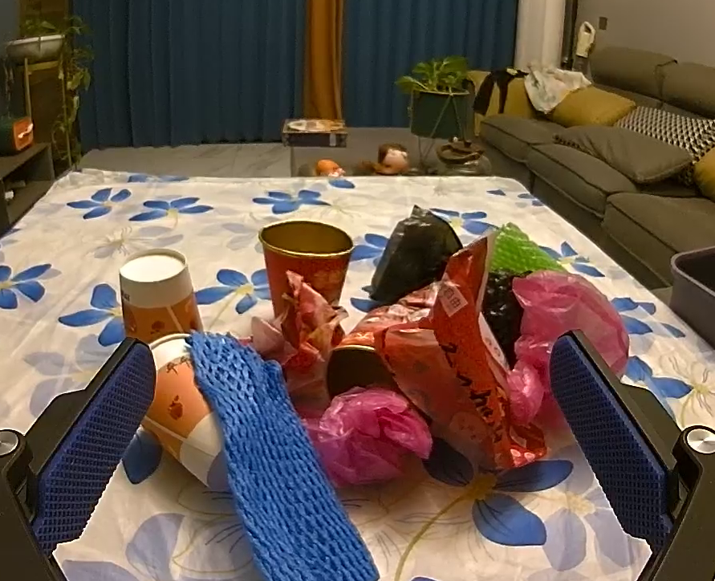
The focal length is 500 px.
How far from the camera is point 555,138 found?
7.220ft

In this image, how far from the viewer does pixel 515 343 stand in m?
0.328

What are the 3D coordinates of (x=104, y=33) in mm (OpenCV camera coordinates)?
(-1804, -1736, 2757)

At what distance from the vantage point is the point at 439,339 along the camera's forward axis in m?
0.269

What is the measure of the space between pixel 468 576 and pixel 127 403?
0.217 meters

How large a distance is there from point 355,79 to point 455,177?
2.802 m

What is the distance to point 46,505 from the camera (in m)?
0.064

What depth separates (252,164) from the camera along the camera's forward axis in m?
2.930

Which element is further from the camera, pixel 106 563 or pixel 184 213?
pixel 184 213

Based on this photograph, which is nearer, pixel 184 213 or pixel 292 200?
pixel 184 213

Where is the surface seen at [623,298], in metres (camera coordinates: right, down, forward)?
(0.290, 0.018, 0.482)

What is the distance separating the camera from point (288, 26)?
9.839ft

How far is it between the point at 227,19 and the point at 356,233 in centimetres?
303.5

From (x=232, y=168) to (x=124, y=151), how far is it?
0.983 m

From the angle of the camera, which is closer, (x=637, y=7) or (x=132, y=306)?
(x=132, y=306)

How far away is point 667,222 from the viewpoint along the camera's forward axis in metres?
1.394

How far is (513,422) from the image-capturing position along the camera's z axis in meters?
0.291

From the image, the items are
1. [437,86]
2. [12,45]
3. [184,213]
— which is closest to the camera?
[184,213]

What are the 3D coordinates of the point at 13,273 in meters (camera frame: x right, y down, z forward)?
(-0.390, -0.002, 0.458)

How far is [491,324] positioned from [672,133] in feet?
6.847

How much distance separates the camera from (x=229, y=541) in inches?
9.59

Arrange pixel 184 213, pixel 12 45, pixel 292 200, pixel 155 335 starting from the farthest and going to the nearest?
pixel 12 45 → pixel 292 200 → pixel 184 213 → pixel 155 335

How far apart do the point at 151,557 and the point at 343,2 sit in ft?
11.415
